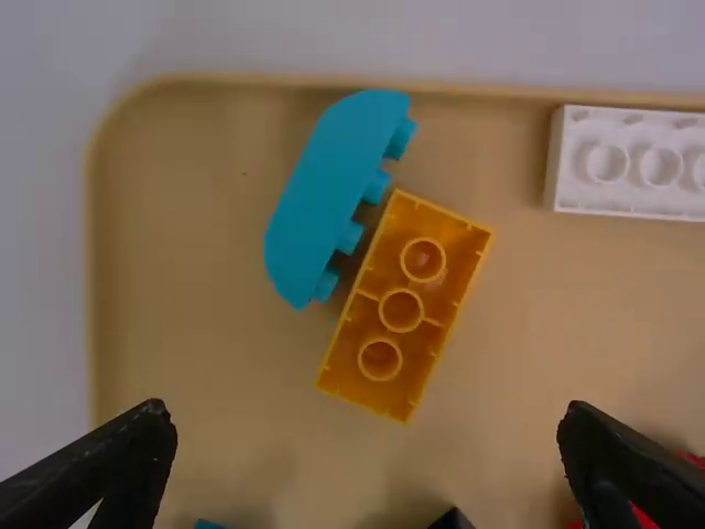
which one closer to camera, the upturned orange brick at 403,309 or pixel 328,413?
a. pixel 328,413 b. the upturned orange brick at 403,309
b

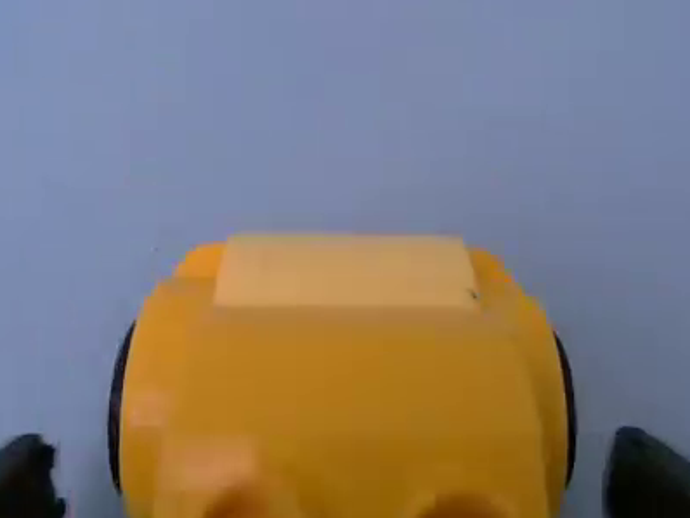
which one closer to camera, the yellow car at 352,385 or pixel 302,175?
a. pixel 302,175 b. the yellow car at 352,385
b

